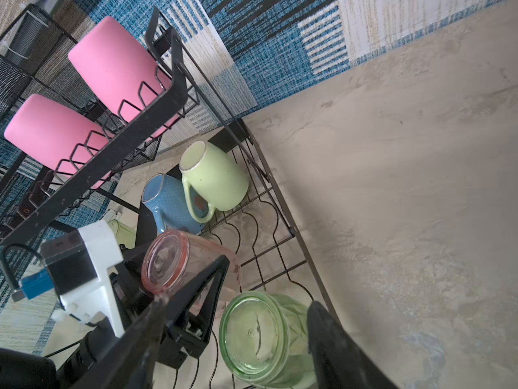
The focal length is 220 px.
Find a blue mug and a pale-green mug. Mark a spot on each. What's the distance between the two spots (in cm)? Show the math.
Blue mug: at (164, 200), depth ~ 35.3 cm
Pale-green mug: at (209, 169), depth ~ 33.2 cm
Difference in the image plane ~ 8.8 cm
Depth difference = 35.3 - 33.2 = 2.1 cm
Total distance = sqrt(difference in the image plane**2 + depth difference**2) = sqrt(8.8**2 + 2.1**2) = 9.0 cm
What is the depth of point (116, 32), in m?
0.213
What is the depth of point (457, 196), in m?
0.244
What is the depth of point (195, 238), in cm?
25.4
